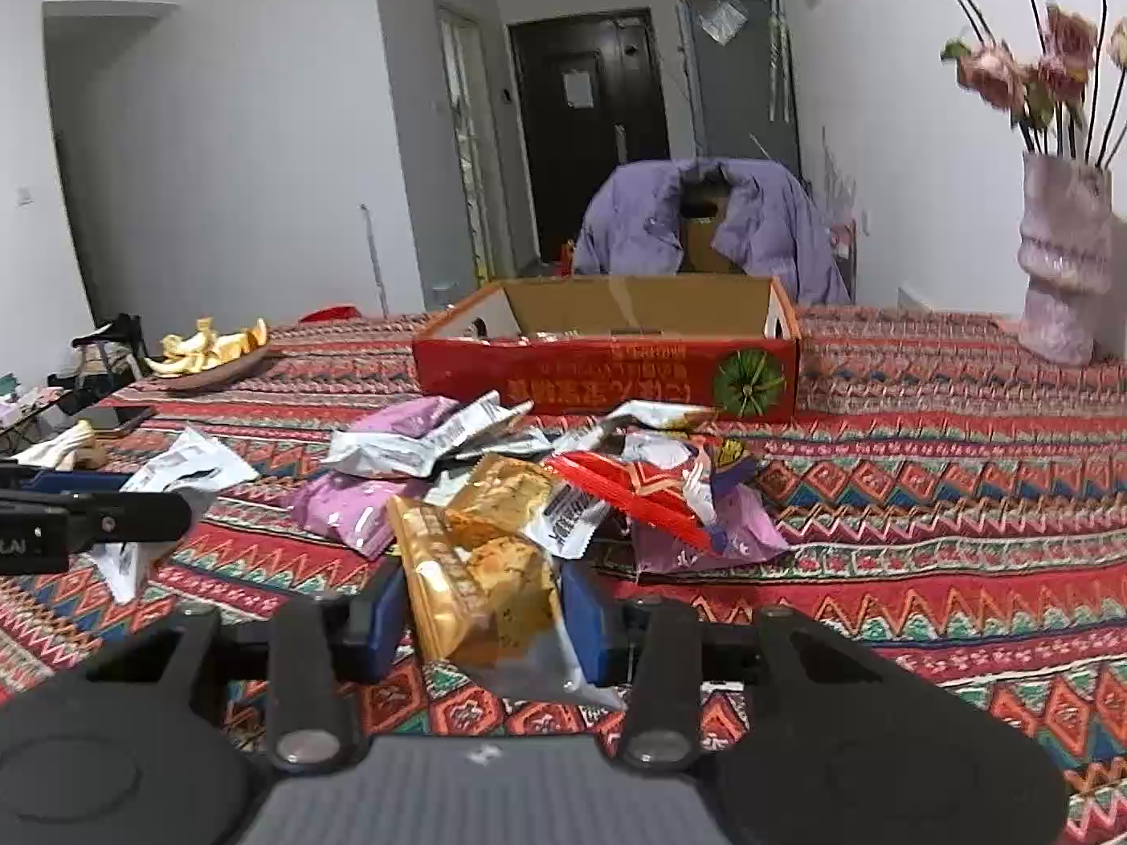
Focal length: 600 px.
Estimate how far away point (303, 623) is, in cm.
8.7
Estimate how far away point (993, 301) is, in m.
0.800
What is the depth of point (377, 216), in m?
2.939
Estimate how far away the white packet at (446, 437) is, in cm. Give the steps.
Real size ≈ 13.3 cm
Edge pixels: (329, 467), (519, 419)
Size in pixels = √((519 − 329)² + (467 − 419)²) = 196 px
Distance = focal length × real size / size in pixels = 600 × 13.3 / 196 = 40.7 cm
